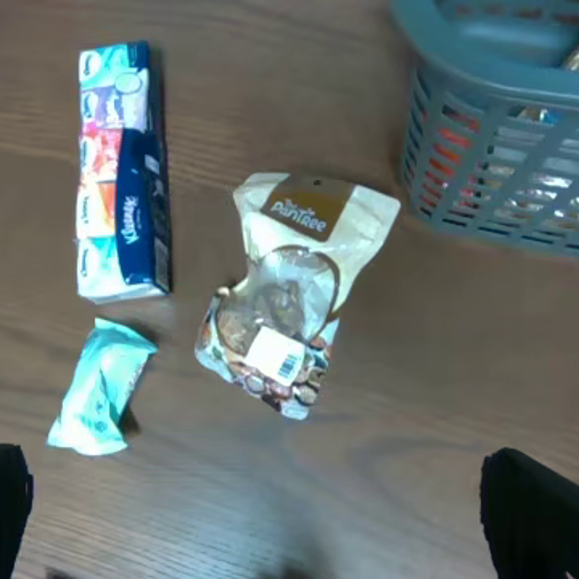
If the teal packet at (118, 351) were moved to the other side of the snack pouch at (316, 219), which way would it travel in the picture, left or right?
right
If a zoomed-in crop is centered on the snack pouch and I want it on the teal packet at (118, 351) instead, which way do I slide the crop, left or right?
left
